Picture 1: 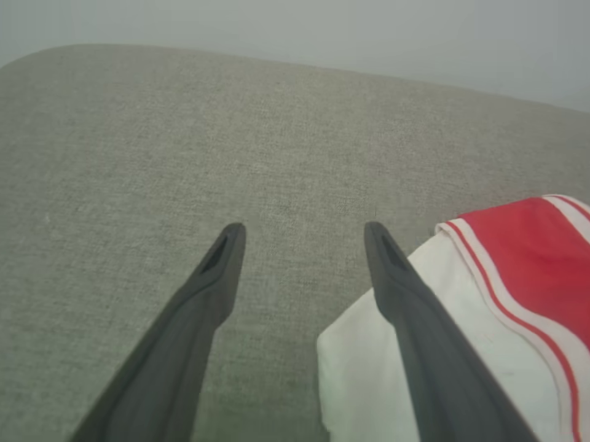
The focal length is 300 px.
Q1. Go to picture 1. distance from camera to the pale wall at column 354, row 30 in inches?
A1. Looks like 17.1 inches.

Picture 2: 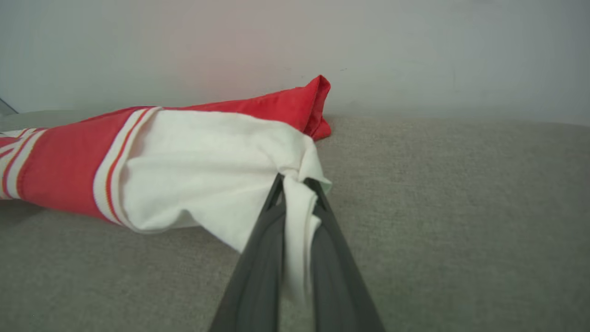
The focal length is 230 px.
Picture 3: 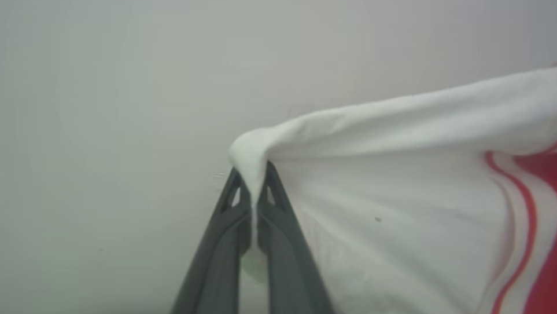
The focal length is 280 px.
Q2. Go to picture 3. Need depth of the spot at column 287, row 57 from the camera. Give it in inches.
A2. 12.1 inches.

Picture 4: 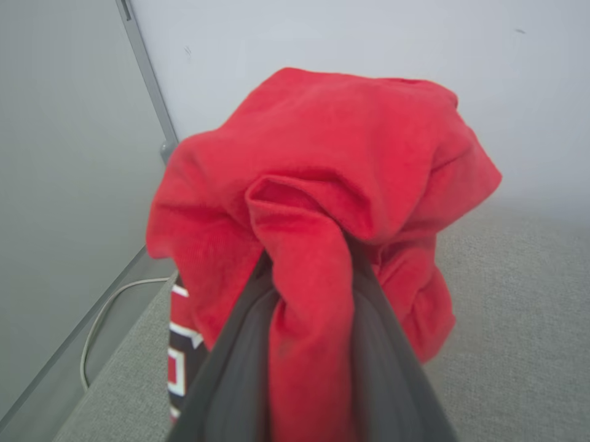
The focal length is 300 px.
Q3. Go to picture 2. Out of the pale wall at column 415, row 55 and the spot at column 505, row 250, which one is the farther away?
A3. It would be the pale wall at column 415, row 55.

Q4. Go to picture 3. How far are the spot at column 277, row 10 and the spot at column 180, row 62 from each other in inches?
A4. It's about 4.6 inches.

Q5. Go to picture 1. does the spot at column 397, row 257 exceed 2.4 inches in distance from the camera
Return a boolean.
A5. True

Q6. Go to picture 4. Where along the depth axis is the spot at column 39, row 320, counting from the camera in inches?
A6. Estimated at 21.1 inches.

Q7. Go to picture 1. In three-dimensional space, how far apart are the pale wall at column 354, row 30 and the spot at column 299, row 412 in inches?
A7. I'd say 19.2 inches.

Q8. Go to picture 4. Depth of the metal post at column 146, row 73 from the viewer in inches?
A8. Approximately 22.8 inches.

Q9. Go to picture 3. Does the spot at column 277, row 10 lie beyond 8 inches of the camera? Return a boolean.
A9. True

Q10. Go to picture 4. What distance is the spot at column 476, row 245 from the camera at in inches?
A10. Somewhere near 12.6 inches.

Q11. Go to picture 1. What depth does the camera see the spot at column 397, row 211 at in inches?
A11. Depth: 7.4 inches.

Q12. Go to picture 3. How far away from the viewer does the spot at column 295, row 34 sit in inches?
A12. 11.7 inches.

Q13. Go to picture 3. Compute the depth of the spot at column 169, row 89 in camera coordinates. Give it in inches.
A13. About 12.2 inches.

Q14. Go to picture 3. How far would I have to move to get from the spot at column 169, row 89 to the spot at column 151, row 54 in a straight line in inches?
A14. The distance is about 1.6 inches.

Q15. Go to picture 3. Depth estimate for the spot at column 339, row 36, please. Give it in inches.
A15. That's 11.9 inches.

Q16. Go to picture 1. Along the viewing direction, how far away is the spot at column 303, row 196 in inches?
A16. 7.5 inches or so.

